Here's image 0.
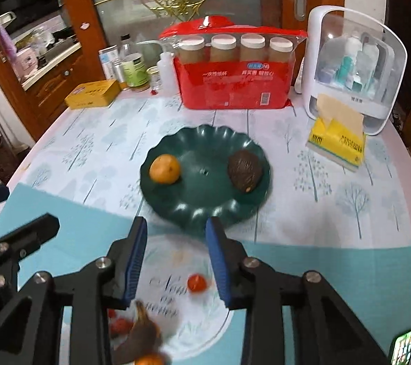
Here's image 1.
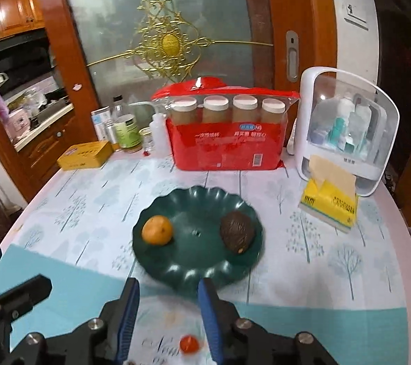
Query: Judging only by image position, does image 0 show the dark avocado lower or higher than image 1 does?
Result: higher
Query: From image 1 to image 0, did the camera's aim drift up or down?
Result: down
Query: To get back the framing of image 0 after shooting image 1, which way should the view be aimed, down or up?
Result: down
